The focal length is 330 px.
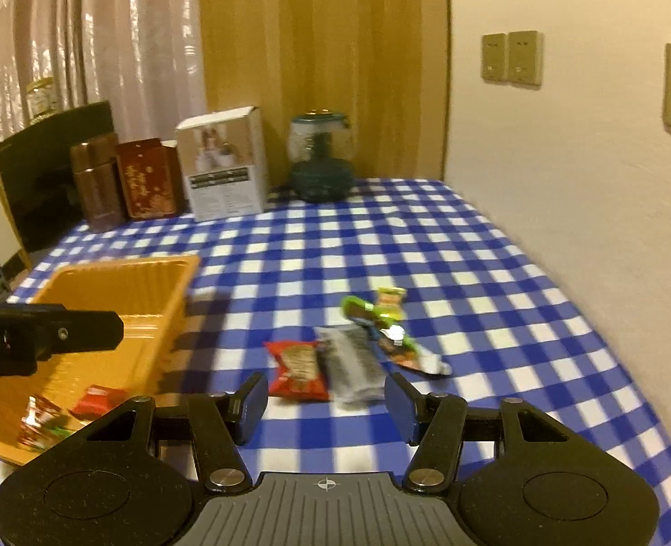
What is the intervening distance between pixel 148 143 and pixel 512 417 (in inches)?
26.14

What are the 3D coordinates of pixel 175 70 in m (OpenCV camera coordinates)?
(-0.713, -0.937, 1.226)

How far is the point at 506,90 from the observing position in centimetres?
44.5

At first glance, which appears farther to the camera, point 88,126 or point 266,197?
point 88,126

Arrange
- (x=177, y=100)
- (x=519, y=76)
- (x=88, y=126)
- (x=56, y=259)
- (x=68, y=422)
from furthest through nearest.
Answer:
(x=177, y=100) > (x=88, y=126) > (x=56, y=259) > (x=519, y=76) > (x=68, y=422)

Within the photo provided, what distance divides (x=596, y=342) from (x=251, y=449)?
0.371 metres

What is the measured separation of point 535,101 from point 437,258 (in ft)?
0.925

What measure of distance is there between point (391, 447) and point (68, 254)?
65.4 cm

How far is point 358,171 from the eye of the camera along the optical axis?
0.727m

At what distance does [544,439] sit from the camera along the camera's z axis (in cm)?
6.4

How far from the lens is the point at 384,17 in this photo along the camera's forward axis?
54.4 centimetres

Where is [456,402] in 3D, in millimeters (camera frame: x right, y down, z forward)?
(35, 37, 89)

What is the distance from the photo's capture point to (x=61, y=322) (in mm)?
110

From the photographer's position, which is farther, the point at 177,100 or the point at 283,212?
the point at 177,100

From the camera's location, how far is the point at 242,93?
1.973 feet

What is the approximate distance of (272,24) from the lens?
0.532 m

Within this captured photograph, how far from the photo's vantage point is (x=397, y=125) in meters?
0.678

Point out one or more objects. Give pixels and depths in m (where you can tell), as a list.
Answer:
- shiny wrapper [39, 422]
- red snack packet [297, 370]: 0.264 m
- grey packet [352, 365]: 0.269 m
- green wrapper [382, 319]: 0.302 m
